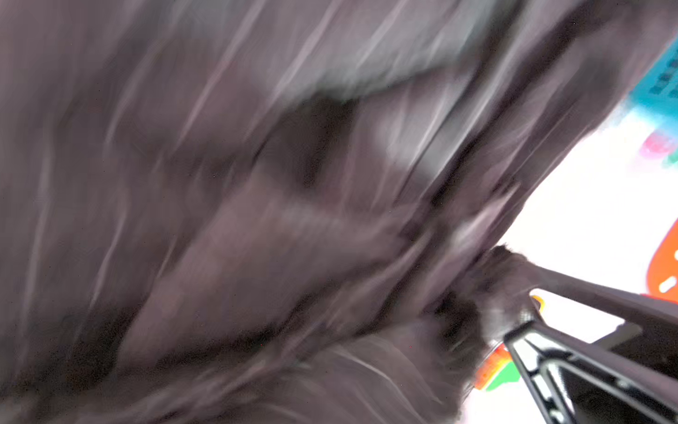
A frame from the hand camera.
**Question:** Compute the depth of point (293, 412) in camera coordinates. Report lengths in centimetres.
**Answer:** Approximately 8.5 cm.

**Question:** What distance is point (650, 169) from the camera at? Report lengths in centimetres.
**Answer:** That's 50.7 cm.

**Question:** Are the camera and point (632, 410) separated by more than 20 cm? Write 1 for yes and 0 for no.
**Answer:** 0

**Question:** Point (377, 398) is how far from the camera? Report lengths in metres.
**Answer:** Looks like 0.098 m.

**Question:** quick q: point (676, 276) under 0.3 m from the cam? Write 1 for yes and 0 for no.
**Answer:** 0

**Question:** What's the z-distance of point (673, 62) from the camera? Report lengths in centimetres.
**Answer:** It's about 28.1 cm away.

